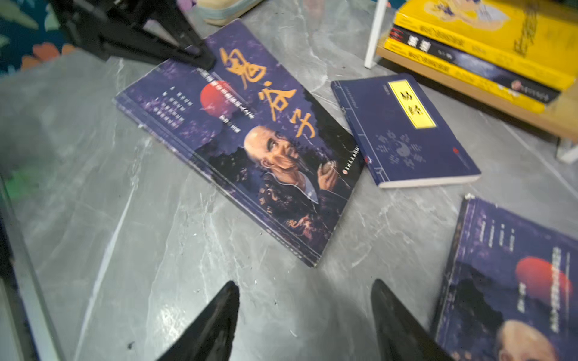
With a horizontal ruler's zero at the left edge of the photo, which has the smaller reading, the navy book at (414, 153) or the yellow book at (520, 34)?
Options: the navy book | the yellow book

the navy book

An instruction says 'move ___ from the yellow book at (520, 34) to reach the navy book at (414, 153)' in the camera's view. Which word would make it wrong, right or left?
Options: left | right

right

